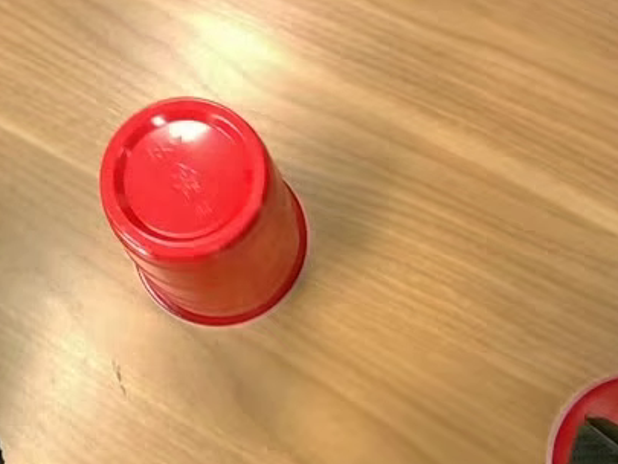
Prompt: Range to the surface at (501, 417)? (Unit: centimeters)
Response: 30.8 cm

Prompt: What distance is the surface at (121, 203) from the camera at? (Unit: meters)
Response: 0.212 m

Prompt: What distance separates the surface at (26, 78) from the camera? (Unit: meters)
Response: 0.340 m

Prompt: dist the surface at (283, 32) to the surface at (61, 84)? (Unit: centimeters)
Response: 13.4 cm

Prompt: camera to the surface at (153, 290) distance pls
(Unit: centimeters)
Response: 31.4 cm

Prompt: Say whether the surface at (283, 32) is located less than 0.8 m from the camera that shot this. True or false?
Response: true

